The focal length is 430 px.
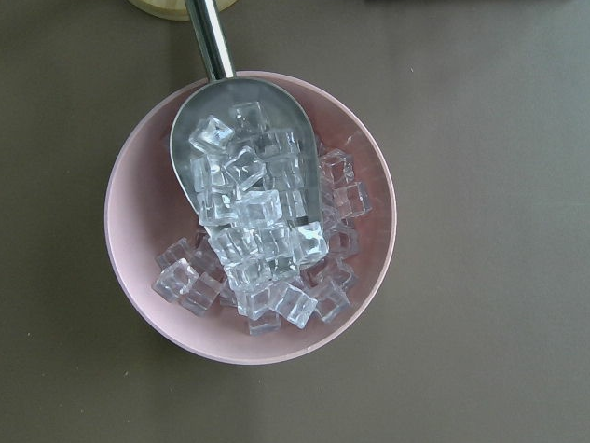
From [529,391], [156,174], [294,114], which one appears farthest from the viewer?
[529,391]

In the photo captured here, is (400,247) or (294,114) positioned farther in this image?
(400,247)

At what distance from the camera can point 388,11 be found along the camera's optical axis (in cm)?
39.2

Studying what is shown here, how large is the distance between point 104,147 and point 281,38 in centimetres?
19.1

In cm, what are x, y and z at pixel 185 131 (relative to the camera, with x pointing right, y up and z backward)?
(-7.5, 6.1, -29.6)

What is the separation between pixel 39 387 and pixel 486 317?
41.2 centimetres

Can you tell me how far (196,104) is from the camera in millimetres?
286

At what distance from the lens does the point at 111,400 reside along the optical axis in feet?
1.295

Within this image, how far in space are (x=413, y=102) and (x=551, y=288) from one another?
0.208 meters

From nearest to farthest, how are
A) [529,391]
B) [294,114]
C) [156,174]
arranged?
[294,114]
[156,174]
[529,391]

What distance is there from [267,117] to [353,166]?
82mm

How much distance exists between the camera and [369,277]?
1.020 ft

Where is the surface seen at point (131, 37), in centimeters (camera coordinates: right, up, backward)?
(-15.1, 17.0, -39.7)

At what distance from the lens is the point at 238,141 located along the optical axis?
11.89 inches

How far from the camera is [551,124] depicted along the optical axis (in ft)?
1.271

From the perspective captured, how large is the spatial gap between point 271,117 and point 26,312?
0.296 metres

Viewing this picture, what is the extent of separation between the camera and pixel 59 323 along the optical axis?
397mm

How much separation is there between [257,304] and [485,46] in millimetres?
307

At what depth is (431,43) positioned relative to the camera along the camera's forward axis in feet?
1.282

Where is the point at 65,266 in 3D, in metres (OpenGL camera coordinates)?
(-0.211, -0.041, -0.397)

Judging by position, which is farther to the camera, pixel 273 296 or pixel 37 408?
pixel 37 408

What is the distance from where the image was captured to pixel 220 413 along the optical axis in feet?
1.287

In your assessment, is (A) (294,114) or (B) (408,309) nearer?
(A) (294,114)
